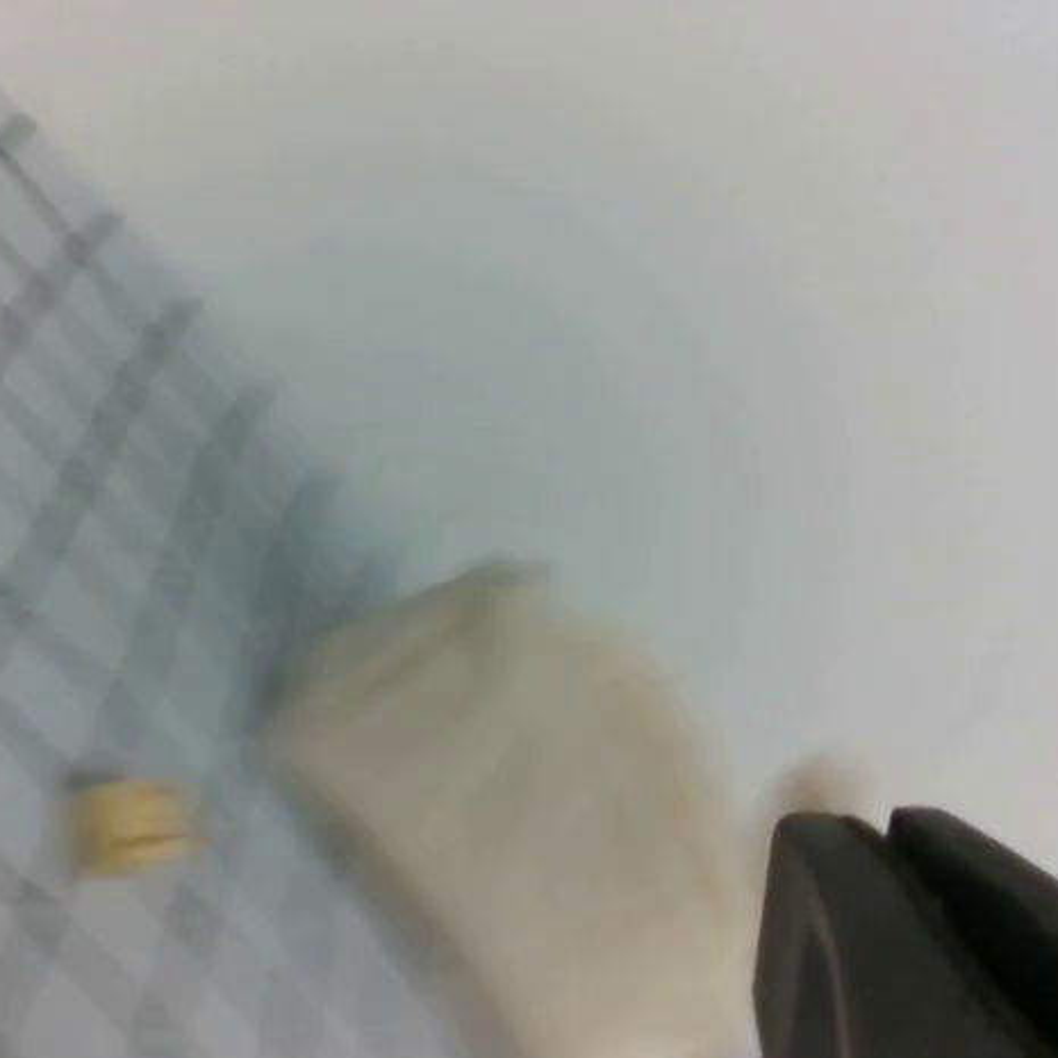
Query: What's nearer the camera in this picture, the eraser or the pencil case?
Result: The eraser
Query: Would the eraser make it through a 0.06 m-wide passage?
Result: Yes
